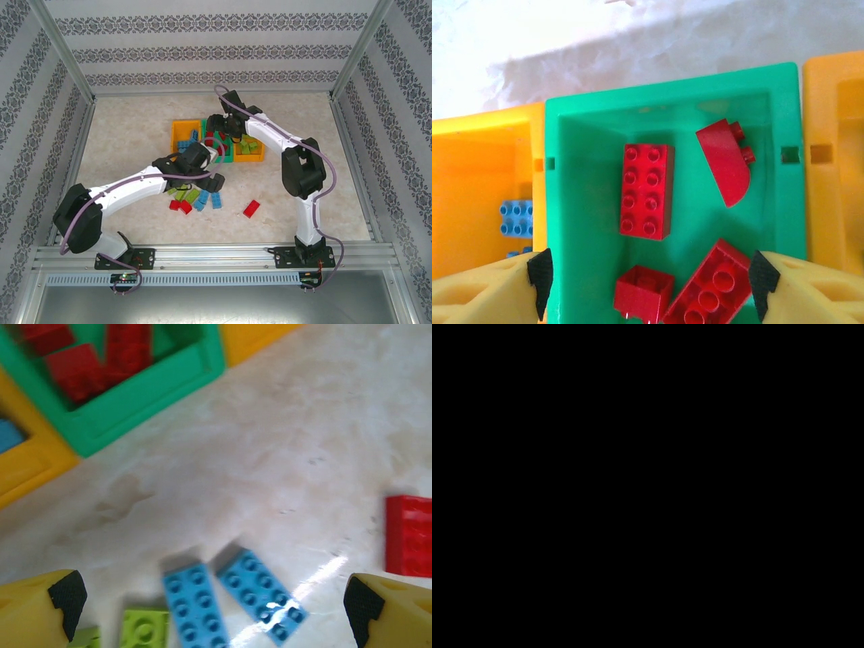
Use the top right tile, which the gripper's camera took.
How far do I need to slide sideways to line up with the blue brick @ (516, 217)? left by 4.4 inches
How far do I need to slide sideways to line up with the green bin @ (567, 202)? left by 1.7 inches
I want to know how far the long brick @ (648, 190) is from the camera. approximately 7.0 inches
How far must I push the gripper forward so the fingertips line up with the blue brick @ (516, 217)? approximately 4.5 inches
Give me the depth of the green bin @ (567, 202). approximately 5.6 inches
